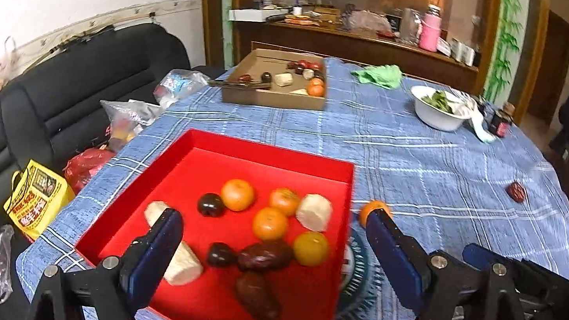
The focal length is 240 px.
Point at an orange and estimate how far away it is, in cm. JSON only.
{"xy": [270, 224], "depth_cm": 21.6}
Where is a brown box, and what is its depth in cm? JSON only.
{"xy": [259, 61], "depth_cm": 69.0}
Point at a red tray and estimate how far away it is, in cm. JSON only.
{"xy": [196, 166], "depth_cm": 31.6}
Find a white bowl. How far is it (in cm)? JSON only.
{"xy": [444, 121], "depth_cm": 39.8}
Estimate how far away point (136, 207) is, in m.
0.242
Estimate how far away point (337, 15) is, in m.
1.011
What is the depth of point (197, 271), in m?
0.181
